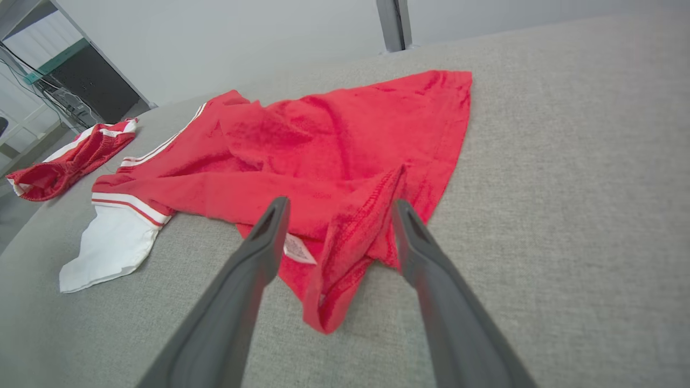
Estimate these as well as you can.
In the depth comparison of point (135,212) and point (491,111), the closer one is point (491,111).
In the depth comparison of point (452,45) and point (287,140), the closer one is point (287,140).
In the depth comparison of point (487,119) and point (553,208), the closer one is point (553,208).
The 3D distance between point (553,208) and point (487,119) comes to 9 centimeters.
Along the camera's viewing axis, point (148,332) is 21 centimeters out.
